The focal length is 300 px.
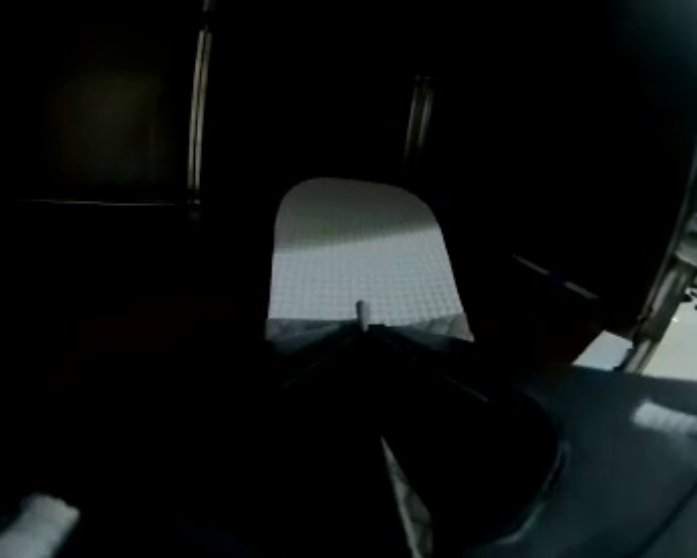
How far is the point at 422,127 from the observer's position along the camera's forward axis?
1.591ft

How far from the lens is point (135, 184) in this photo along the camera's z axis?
34.0 cm

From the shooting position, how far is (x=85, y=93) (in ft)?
0.817

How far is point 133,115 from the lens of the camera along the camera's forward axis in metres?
0.291

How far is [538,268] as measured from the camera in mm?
348

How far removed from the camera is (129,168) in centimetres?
32.5
